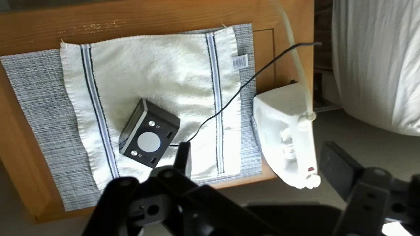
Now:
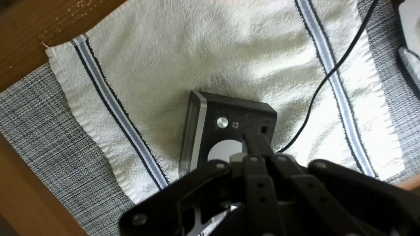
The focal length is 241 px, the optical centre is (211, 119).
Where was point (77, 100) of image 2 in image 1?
[71, 78]
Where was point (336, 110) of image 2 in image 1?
[215, 133]
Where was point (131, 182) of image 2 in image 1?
[87, 135]
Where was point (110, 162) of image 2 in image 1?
[77, 119]
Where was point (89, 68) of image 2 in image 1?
[85, 63]
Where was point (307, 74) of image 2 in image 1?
[206, 111]
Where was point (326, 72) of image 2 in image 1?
[215, 113]
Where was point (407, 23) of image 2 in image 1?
[255, 106]
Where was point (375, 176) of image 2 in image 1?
[223, 172]
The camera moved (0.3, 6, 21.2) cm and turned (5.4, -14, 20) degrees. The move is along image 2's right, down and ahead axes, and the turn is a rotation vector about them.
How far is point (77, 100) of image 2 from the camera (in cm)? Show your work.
In image 1: (71, 78)
Lens distortion: small
Without the rotation = (71, 78) rotated by (-5.4, 14, -20) degrees = (139, 139)
Shift in x = 139 - 77 = 62 px
Pixels from centre = 139 - 211 = -72 px
Depth = (focal length · move right - pixels from centre · move ahead) / shift = (241 · 0.3 - (-72) · 21.2) / 62 = (72.3 - (-1526.4)) / 62 = 1598.7 / 62 = 25.8 cm
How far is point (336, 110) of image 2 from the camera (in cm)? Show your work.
In image 1: (215, 133)
Lens distortion: small
Without the rotation = (215, 133) rotated by (-5.4, 14, -20) degrees = (283, 144)
Shift in x = 283 - 336 = -53 px
Pixels from centre = 283 - 211 = 72 px
Depth = (focal length · move right - pixels from centre · move ahead) / shift = (241 · 0.3 - 72 · 21.2) / (-53) = (72.3 - 1526.4) / (-53) = -1454.1 / (-53) = 27.4 cm
